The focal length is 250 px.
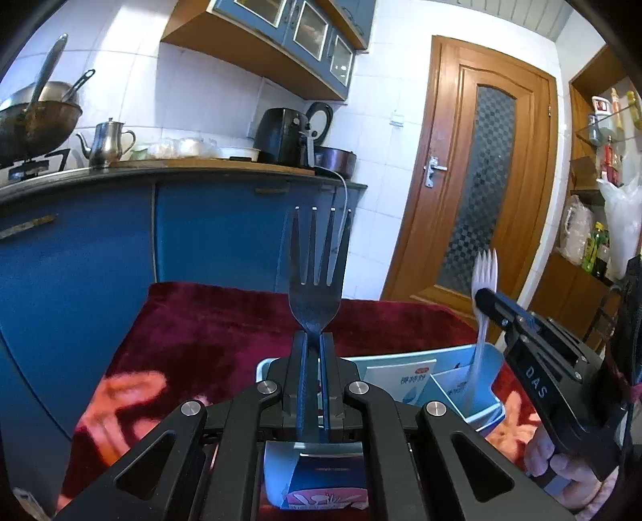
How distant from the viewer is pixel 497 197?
41.58 inches

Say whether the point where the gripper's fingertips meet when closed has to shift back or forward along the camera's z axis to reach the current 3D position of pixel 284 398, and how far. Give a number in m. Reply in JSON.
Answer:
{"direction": "back", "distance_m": 0.054}

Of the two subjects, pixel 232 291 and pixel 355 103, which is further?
pixel 355 103

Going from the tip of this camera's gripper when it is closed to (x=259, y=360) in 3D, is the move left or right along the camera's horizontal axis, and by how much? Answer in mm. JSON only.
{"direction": "left", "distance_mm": 65}

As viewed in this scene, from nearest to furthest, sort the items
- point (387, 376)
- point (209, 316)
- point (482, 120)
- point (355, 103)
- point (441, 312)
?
point (387, 376) < point (209, 316) < point (441, 312) < point (482, 120) < point (355, 103)

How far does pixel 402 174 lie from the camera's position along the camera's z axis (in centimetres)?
128.3

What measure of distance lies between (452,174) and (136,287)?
1.445 m

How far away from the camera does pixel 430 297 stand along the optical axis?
54.73 inches

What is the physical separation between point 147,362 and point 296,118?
3.456ft

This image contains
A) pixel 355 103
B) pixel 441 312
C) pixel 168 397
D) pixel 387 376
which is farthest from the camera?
pixel 355 103

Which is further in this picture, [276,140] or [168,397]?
[276,140]

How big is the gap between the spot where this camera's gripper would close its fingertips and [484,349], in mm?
153

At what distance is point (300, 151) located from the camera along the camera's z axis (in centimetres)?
100.5

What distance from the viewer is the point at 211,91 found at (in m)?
0.797

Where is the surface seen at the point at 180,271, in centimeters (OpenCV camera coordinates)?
(-30.1, -0.5, 49.6)

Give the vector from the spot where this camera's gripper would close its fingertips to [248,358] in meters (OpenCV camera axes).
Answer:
(-0.076, 0.063, 0.136)

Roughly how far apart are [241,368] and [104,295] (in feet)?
1.060

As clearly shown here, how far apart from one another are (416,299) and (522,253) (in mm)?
743

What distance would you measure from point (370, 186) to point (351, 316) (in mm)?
1189

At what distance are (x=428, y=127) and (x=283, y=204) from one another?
3.304ft

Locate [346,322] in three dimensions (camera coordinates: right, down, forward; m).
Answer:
(0.048, 0.075, 0.375)

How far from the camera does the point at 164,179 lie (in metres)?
0.380

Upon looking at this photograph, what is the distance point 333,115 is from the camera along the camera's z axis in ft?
4.382

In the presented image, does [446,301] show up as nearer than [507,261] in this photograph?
No

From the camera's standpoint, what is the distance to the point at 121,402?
15.7cm

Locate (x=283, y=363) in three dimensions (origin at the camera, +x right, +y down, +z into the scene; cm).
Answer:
(-1.3, 3.7, 9.7)

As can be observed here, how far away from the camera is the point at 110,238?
12.52 inches
